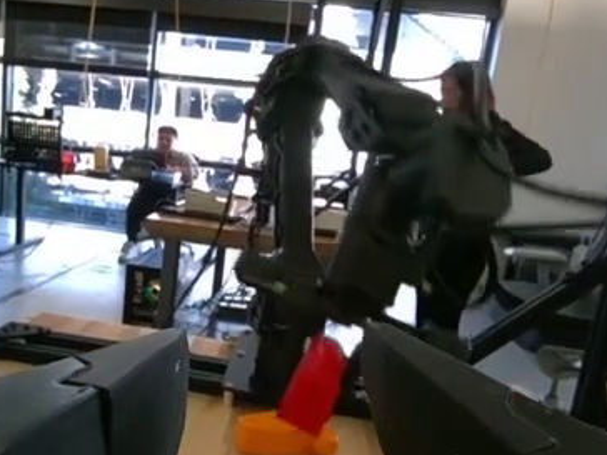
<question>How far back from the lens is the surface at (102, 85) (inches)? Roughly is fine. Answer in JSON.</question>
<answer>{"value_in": 162}</answer>
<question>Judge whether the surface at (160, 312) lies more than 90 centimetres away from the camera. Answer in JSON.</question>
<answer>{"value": true}</answer>
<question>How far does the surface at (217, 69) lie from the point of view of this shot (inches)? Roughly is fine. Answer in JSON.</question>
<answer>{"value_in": 164}</answer>
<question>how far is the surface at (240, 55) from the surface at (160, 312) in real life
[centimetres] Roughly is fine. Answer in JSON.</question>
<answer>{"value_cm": 275}</answer>
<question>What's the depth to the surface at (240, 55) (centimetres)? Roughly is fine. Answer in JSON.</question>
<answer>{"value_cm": 420}</answer>
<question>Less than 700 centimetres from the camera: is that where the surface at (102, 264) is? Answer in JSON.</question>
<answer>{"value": true}</answer>
